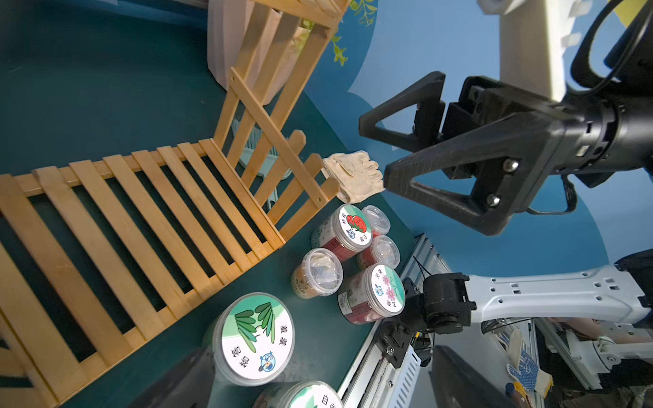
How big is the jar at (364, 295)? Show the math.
True size ≈ 11.5 cm
Opposite edges: (338, 303), (402, 284)
Size in the image = √((402 - 338)² + (303 - 284)²) = 67 px
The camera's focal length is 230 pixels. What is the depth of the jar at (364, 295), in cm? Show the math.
Distance from the camera = focal length · true size / size in the image = 230 · 11.5 / 67 = 39.5 cm
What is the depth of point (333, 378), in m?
0.35
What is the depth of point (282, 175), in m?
0.33
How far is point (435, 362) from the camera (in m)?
0.09
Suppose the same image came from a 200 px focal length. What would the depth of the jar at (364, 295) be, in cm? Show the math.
Distance from the camera = focal length · true size / size in the image = 200 · 11.5 / 67 = 34.3 cm
